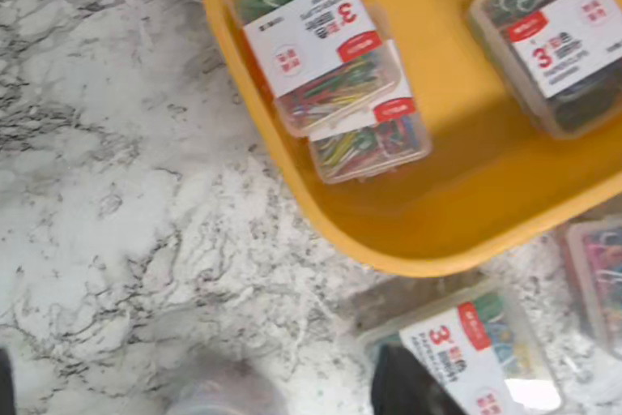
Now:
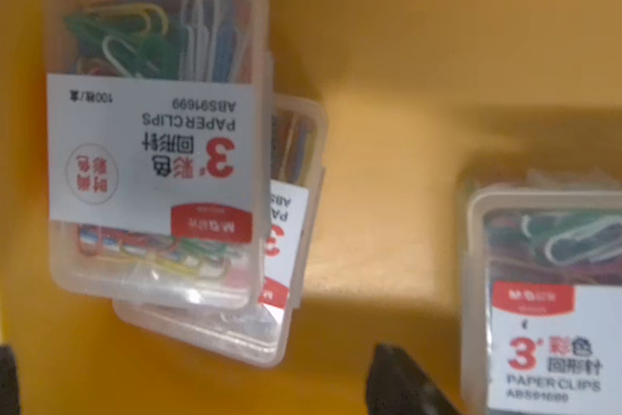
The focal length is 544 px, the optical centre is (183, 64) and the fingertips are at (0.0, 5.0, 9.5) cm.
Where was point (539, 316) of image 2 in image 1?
[536, 33]
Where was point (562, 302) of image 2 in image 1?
[541, 21]
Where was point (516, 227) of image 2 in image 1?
[499, 6]
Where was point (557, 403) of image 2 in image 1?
[575, 73]
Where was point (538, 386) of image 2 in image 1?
[560, 70]
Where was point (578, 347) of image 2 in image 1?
[563, 38]
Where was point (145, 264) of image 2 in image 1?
[333, 106]
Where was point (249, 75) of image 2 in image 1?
out of view
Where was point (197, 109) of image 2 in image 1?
out of view
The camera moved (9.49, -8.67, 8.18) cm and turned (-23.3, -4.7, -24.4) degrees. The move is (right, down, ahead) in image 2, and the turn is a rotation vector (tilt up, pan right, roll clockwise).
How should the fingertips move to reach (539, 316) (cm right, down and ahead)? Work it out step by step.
In image 1: (536, 33)
Lens distortion: small
Without the rotation = (536, 33) rotated by (23.3, 4.7, 24.4) degrees = (651, -22)
Parallax in y = -22 - 316 = -338 px
Pixels from centre = -22 - 64 = -86 px
Depth = (focal length * move down - pixels from centre * move ahead) / parallax = (544 * (-8.67) - (-86) * 8.18) / (-338) = (-4716.48 - (-703.48)) / (-338) = -4013 / (-338) = 11.9 cm
Right of the camera ≈ 7.8 cm
Down from the camera ≈ 5.1 cm
Offset = (right, down, depth) - fingertips = (7.8, 5.1, 11.9) - (0.0, 5.0, 9.5) = (7.8, 0.1, 2.4) cm
Is that point where the fingertips would close? no
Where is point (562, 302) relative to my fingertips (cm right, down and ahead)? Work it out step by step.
In image 1: (541, 21)
Lens distortion: small
Without the rotation = (541, 21) rotated by (23.3, 4.7, 24.4) degrees = (666, -32)
Parallax in y = -32 - 302 = -334 px
Pixels from centre = -32 - 64 = -96 px
Depth = (focal length * move down - pixels from centre * move ahead) / parallax = (544 * (-8.67) - (-96) * 8.18) / (-334) = (-4716.48 - (-785.28)) / (-334) = -3931.2 / (-334) = 11.8 cm
Right of the camera ≈ 8.2 cm
Down from the camera ≈ 4.8 cm
Offset = (right, down, depth) - fingertips = (8.2, 4.8, 11.8) - (0.0, 5.0, 9.5) = (8.2, -0.2, 2.3) cm
Is that point where the fingertips would close? no
